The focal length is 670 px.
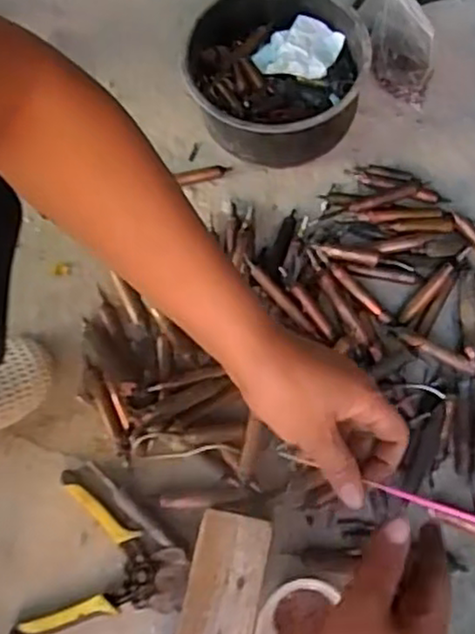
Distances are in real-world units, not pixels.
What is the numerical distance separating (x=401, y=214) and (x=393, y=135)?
0.130m

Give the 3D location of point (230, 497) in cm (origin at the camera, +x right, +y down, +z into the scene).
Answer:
(-0.4, 18.6, 79.5)

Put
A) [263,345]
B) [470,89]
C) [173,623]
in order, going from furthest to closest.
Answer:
[470,89]
[173,623]
[263,345]

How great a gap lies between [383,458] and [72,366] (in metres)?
0.475

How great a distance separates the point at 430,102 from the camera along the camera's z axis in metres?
0.886

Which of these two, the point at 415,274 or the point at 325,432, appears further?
the point at 415,274

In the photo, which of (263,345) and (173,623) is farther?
(173,623)

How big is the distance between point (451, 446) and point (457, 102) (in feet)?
1.496

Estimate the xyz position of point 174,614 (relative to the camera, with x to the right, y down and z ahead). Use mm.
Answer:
(-59, 289, 777)

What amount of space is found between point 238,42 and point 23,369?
19.42 inches

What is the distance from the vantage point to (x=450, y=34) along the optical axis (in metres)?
0.908

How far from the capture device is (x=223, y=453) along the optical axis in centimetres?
79.6

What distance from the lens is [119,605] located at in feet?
2.541

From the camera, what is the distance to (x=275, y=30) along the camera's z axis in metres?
0.842

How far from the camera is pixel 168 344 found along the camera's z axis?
2.721 ft

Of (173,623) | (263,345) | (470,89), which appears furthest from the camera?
(470,89)

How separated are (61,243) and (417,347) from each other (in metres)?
0.454

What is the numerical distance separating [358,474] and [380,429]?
3.2 cm

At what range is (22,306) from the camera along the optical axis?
86.7 centimetres

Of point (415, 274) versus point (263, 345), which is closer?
point (263, 345)

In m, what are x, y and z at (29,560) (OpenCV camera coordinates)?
(-0.209, 0.237, 0.788)

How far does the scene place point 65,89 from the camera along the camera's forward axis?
0.349m

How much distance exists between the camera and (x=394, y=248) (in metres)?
0.828
